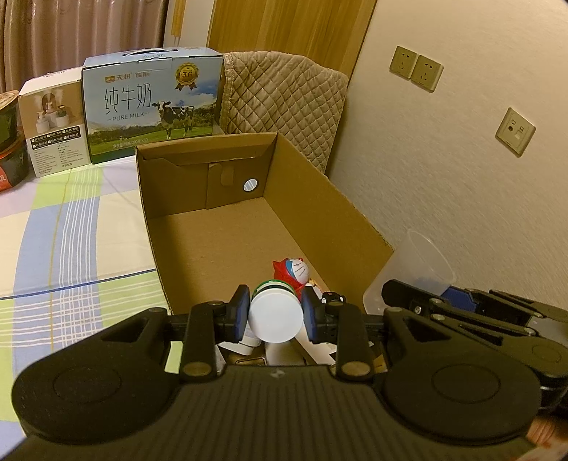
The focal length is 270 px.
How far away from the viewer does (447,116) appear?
0.581 metres

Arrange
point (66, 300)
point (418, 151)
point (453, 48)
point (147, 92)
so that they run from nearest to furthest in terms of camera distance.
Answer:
point (66, 300)
point (147, 92)
point (453, 48)
point (418, 151)

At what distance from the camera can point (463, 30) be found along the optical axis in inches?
17.14

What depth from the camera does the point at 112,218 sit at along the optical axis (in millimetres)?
366

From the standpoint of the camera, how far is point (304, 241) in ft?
1.319

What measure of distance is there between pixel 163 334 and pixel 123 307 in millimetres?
257

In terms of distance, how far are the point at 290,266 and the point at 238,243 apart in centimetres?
10.3

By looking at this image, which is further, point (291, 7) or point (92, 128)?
point (291, 7)

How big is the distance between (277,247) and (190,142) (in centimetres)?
19.8

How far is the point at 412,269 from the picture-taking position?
170mm

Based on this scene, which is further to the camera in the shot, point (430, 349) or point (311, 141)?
point (311, 141)

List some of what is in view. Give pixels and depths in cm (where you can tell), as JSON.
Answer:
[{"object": "small black toy", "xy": [332, 296]}, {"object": "milk carton", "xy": [152, 104], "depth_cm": 43.2}, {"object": "small white bottle", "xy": [275, 318], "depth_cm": 13.2}, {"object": "checked cloth", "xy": [65, 242], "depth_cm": 30.8}, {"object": "cup", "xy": [418, 268], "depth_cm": 16.6}, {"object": "white product box", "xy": [54, 129], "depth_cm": 33.6}]

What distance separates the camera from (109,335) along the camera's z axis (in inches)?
2.70

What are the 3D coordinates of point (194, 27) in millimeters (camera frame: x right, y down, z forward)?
(-256, -587, 591)

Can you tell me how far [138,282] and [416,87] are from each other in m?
0.806

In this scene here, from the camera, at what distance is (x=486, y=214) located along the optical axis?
554 millimetres

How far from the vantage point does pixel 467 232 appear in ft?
2.012

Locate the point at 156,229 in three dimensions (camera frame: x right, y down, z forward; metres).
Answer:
(-0.187, -0.002, 0.370)
